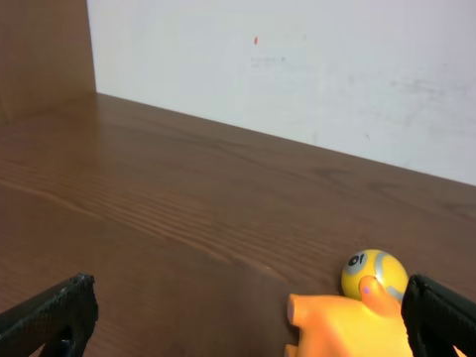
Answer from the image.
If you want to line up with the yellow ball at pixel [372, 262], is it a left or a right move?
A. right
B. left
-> A
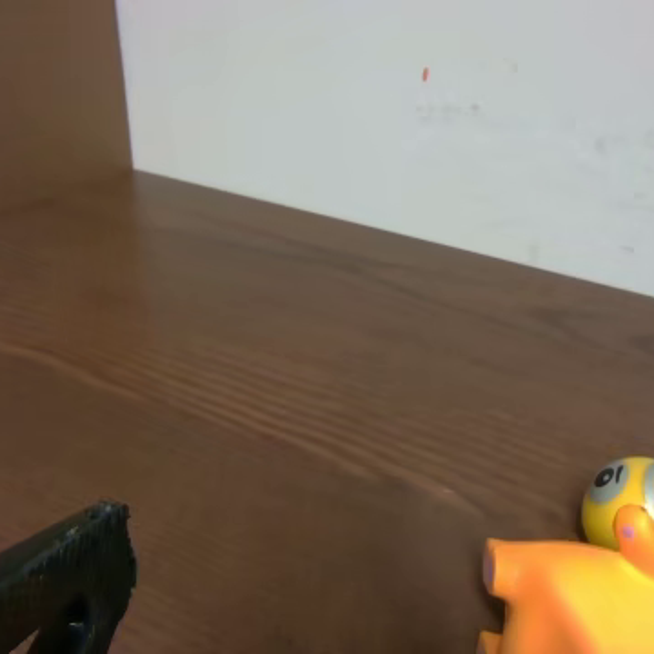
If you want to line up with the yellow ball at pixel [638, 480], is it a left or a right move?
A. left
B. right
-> B
